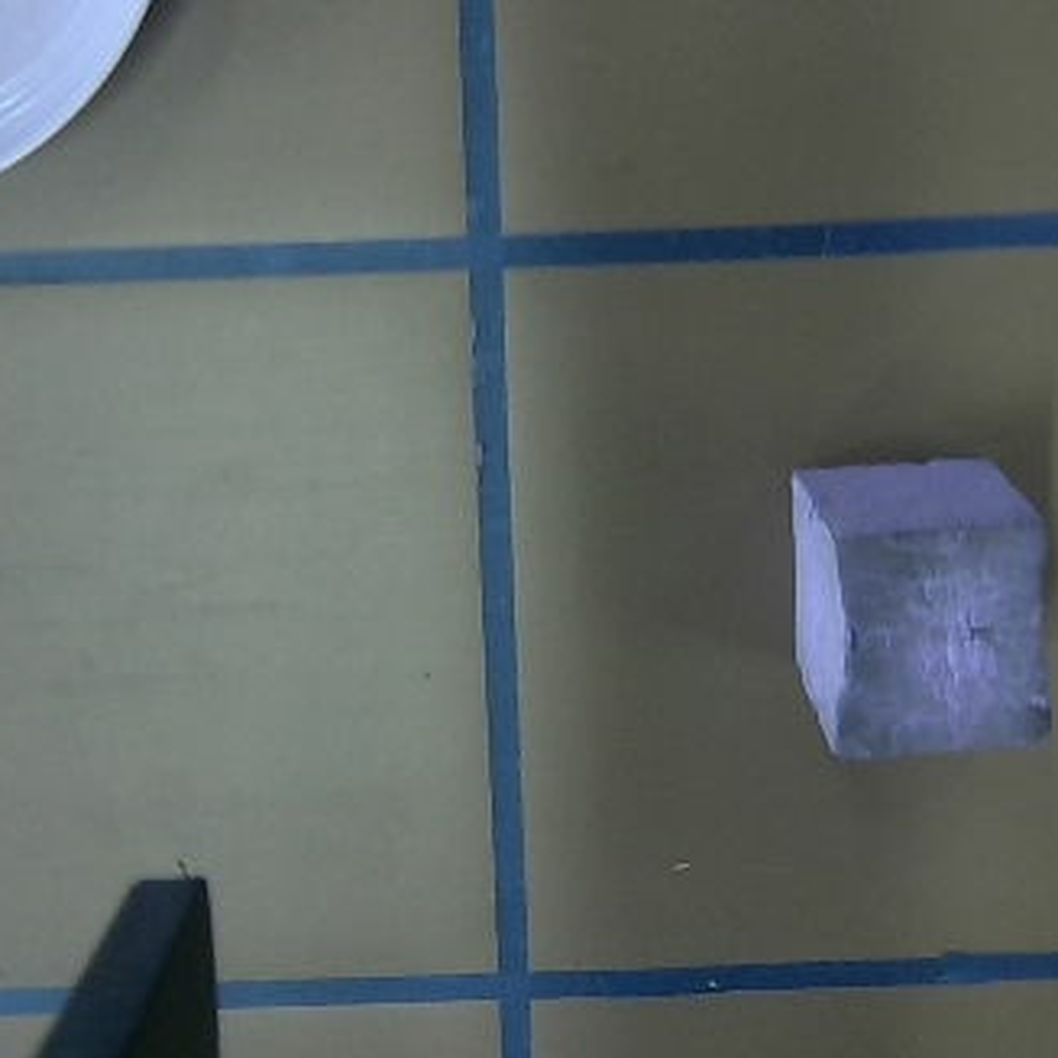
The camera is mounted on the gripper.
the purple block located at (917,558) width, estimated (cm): 7.0
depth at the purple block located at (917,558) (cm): 39.0
